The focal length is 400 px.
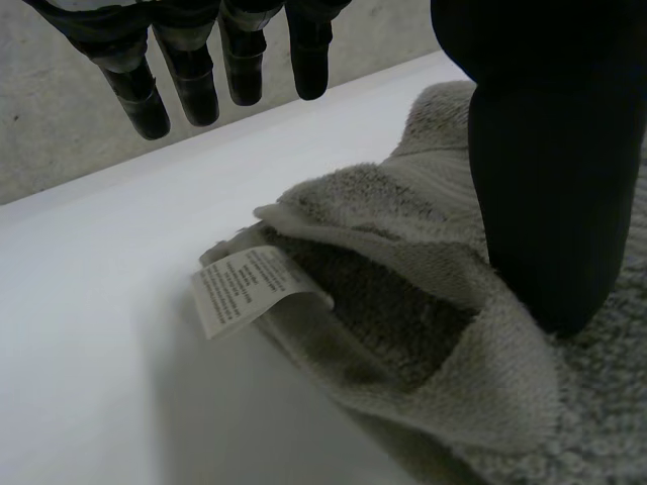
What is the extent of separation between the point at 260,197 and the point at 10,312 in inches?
10.74

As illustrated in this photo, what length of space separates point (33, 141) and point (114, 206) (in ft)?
0.574

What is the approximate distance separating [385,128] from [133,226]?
36.6 centimetres

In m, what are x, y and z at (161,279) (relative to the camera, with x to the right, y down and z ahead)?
(-0.159, 0.033, 0.387)

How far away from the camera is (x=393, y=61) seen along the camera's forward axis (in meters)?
0.817

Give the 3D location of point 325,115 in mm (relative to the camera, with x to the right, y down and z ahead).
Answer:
(1, -212, 646)

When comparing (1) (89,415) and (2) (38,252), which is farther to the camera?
(2) (38,252)

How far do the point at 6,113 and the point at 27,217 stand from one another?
147mm

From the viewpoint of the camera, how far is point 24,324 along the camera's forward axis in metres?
0.356

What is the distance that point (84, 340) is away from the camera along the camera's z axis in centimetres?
33.4

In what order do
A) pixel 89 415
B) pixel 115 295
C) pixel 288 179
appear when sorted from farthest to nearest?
1. pixel 288 179
2. pixel 115 295
3. pixel 89 415

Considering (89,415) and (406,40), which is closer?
(89,415)

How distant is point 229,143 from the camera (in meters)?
0.603

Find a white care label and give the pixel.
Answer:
(243, 287)

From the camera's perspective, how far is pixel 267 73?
690mm

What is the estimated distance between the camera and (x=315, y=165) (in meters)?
0.521

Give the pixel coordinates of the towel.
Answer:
[404,343]

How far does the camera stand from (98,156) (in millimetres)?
597

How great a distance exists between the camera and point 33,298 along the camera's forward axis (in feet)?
1.257
